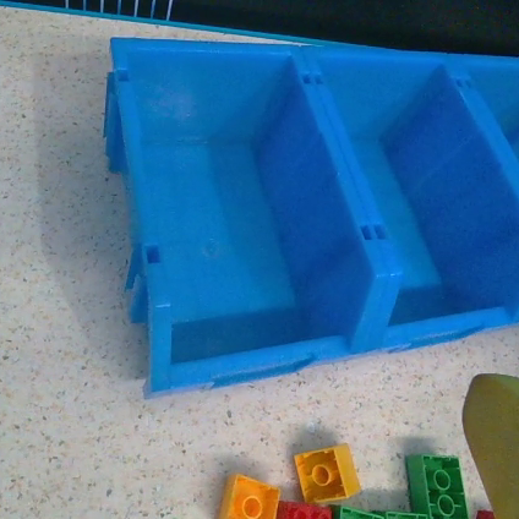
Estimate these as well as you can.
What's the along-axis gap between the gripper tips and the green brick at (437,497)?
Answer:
0.145 m forward.
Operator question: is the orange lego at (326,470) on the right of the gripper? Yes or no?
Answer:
Yes
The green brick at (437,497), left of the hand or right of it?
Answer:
The answer is right.
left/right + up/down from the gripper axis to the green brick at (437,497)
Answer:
The gripper should go 0.151 m right and 0.252 m down.
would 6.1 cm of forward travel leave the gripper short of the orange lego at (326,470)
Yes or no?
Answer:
Yes
